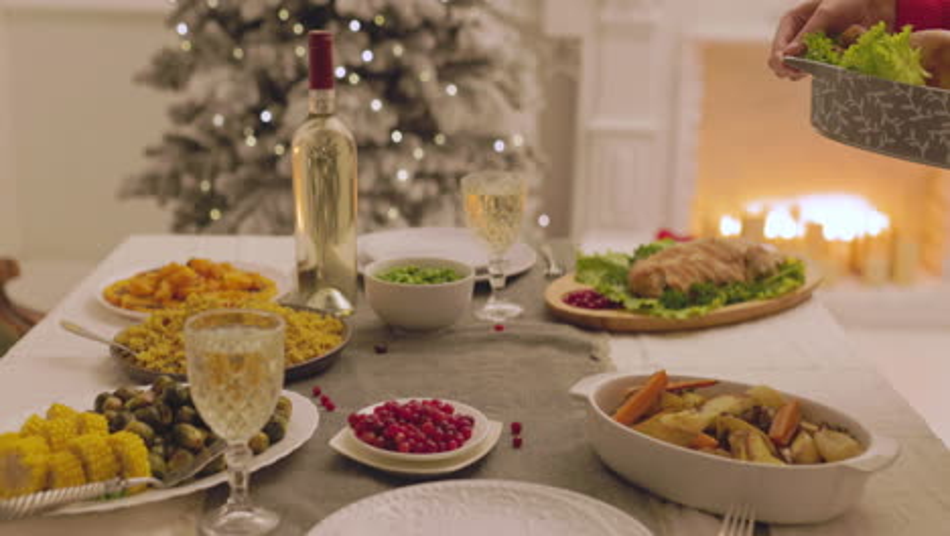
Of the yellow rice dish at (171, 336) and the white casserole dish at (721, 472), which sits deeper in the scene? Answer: The farther one is the yellow rice dish.
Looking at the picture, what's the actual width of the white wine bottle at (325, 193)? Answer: Something like 0.07 m.
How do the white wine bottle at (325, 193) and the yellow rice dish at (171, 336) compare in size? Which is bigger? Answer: The white wine bottle, in real size.
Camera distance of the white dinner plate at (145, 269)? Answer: Approximately 2.15 m.
